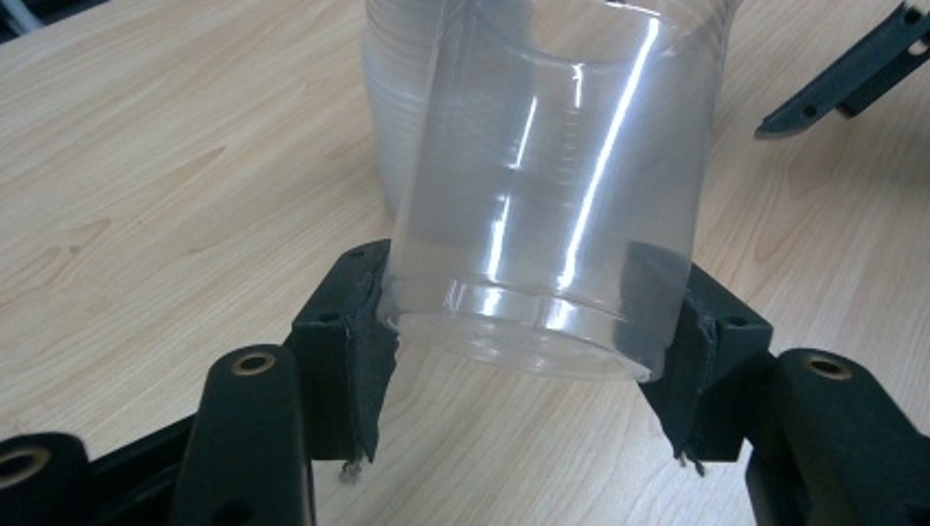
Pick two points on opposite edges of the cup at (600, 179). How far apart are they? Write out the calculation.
True size ≈ 4.8 cm
Opposite edges: (422, 147), (698, 198)
Size in pixels = sqrt((698 - 422)^2 + (198 - 147)^2) = 281 px
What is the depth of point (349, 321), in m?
0.07
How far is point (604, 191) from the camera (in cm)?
7.4
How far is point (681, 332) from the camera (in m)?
0.08
